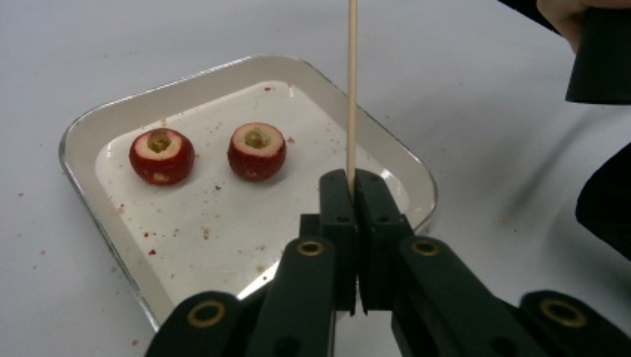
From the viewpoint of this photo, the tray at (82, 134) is 159 millimeters away.
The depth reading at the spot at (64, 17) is 230 millimeters.
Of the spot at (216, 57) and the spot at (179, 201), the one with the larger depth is the spot at (216, 57).
